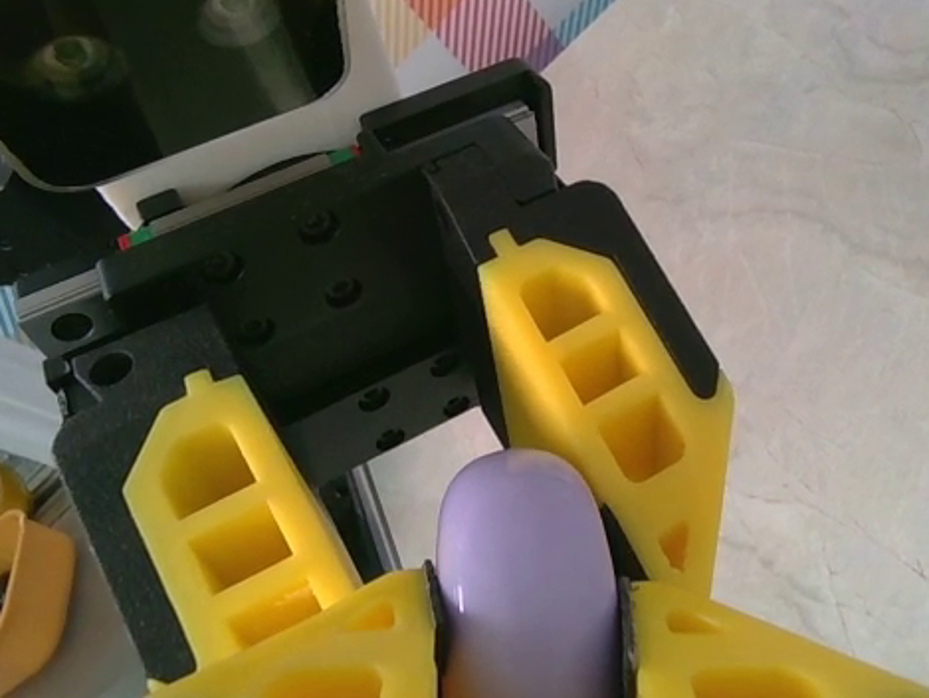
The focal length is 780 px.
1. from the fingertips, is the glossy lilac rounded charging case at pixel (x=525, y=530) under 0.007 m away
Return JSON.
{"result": false}
